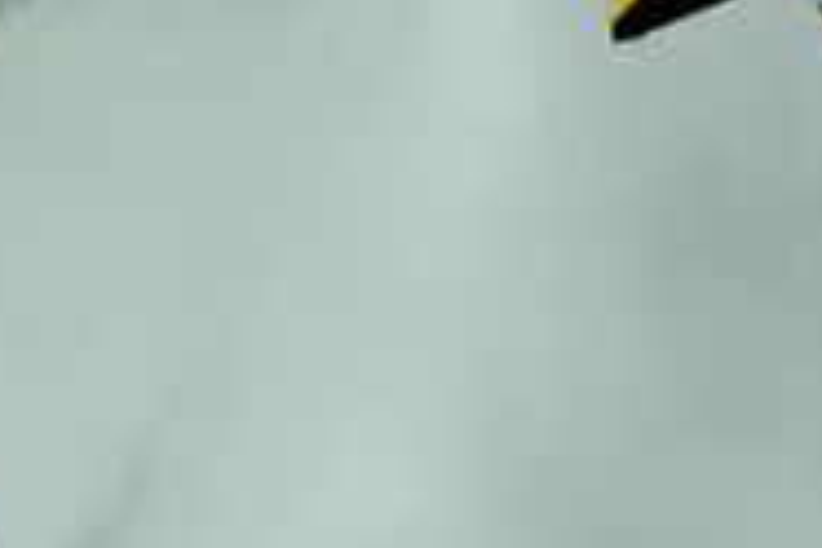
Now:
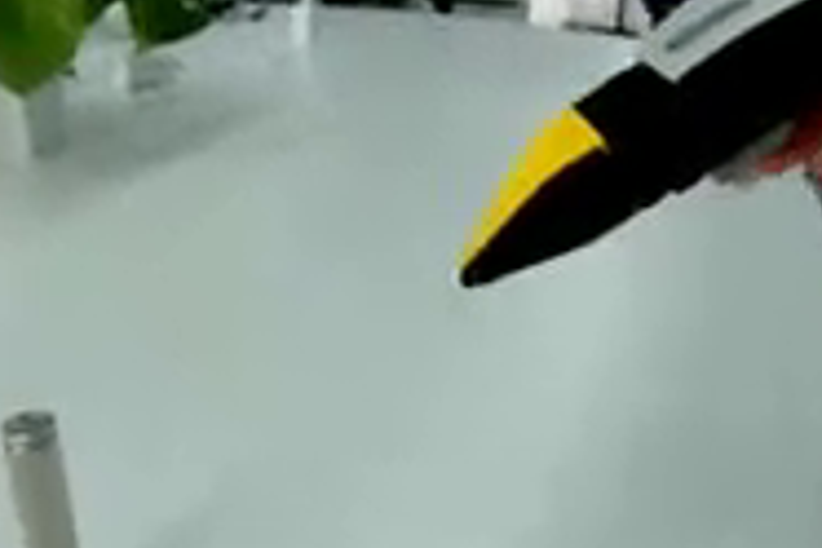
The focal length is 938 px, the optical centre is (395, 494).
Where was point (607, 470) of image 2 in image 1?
[650, 302]
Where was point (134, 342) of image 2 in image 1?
[21, 227]
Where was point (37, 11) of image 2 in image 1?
out of view
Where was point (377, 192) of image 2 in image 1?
out of view
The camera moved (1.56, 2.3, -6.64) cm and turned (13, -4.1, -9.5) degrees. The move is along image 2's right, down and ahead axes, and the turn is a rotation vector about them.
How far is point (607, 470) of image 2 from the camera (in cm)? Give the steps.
In image 1: (650, 302)
Lens distortion: too large to triangulate
Estimated depth ≈ 29.0 cm
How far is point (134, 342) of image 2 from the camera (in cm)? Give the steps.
In image 1: (21, 227)
Lens distortion: too large to triangulate
Estimated depth ≈ 34.9 cm
